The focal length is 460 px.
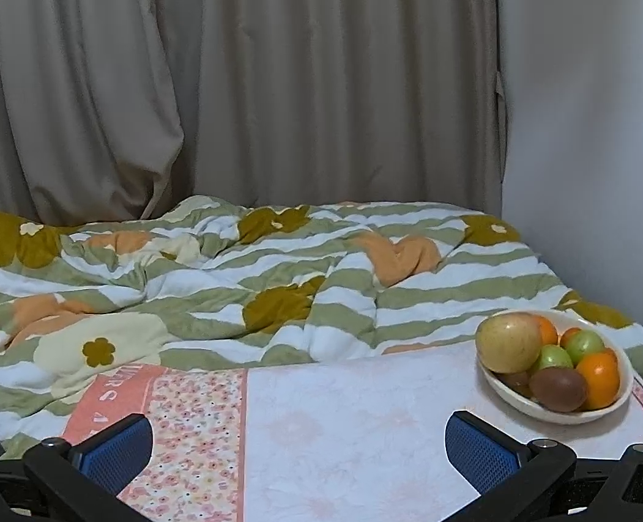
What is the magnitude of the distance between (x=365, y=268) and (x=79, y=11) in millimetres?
1162

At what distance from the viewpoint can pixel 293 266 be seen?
43.65 inches

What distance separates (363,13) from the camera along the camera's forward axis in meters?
1.362

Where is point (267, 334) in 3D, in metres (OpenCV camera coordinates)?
(-0.108, 0.145, 0.893)

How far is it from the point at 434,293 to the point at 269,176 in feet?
2.692

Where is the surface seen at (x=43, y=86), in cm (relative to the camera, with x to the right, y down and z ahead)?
(-87.5, -59.1, 119.6)

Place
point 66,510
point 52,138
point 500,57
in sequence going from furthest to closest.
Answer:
point 500,57, point 52,138, point 66,510

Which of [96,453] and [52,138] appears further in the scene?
[52,138]

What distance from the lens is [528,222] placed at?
4.659ft

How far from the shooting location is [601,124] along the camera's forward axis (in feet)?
3.247

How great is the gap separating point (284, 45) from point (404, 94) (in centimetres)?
44.0

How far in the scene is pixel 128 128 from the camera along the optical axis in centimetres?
130.3

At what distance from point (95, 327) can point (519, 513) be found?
0.927 metres

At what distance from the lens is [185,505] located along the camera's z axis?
0.346 meters

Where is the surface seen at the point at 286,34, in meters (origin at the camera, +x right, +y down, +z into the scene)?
(-0.104, -0.745, 1.363)

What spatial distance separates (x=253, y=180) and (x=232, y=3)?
0.637m

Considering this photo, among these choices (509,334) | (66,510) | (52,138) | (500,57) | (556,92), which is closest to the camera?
(66,510)

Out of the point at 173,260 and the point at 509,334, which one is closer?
the point at 509,334

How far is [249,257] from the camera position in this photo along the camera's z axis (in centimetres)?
118.2

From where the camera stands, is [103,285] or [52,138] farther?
[52,138]

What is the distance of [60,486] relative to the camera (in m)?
0.070

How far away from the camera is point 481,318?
33.19 inches

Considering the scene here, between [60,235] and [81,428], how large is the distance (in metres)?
0.842
